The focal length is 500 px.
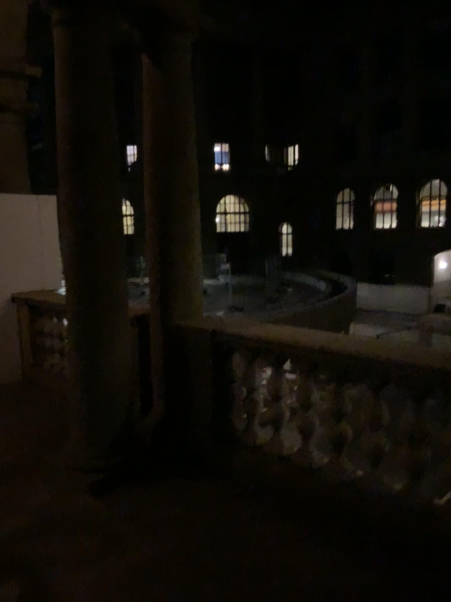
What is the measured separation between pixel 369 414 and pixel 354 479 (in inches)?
15.5

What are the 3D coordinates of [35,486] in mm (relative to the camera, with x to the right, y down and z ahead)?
(-1213, 1232, 3230)

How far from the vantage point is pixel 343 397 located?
280 cm

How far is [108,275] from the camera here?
3.20 m

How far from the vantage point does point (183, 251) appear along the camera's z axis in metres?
3.66

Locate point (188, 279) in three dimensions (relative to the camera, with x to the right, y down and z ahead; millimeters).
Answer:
(-268, -106, 3691)

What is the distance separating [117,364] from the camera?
3.36m

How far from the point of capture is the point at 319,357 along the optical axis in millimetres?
2787

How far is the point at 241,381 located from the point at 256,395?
0.59ft

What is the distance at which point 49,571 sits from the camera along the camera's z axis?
7.96 feet

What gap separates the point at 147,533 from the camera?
269 cm

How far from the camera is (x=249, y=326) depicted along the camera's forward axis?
3.25 meters

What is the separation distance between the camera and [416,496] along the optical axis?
2.55 meters

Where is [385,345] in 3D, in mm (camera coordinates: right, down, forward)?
(811, 259, 2543)
